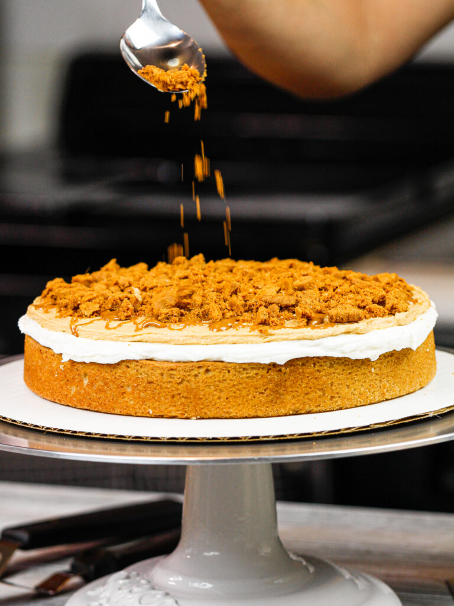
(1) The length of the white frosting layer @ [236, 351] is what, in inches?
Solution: About 7.7 in.
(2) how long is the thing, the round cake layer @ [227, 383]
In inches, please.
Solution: About 7.8 in.
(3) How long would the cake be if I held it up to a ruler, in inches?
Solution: About 7.9 in.
